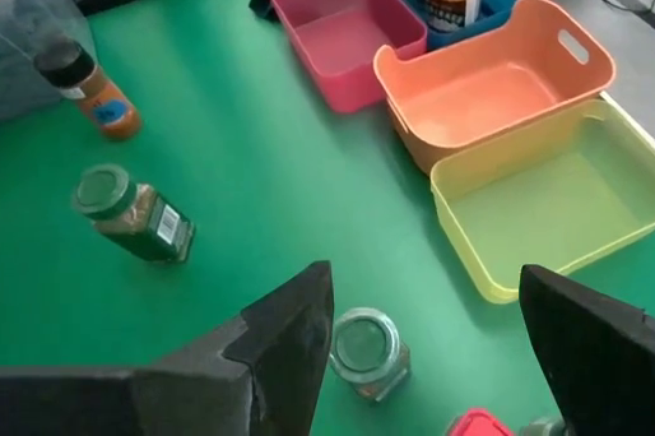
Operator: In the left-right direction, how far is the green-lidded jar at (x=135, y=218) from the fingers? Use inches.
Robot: 8 in left
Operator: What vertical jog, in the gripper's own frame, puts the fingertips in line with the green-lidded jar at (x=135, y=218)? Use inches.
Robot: 3 in down
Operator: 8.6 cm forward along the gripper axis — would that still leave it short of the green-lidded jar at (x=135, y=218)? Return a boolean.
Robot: True
